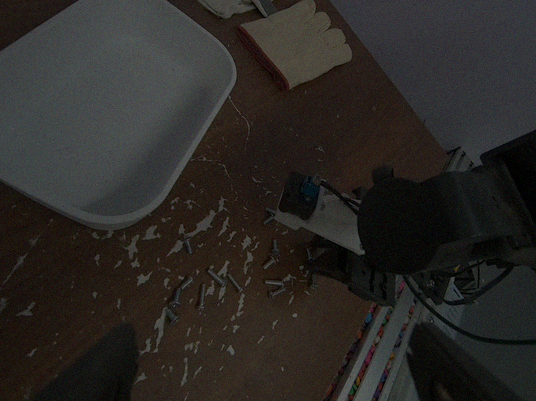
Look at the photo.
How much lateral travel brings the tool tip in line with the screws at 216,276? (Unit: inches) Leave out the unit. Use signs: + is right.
-2.2
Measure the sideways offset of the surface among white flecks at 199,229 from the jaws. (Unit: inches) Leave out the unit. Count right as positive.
-3.0
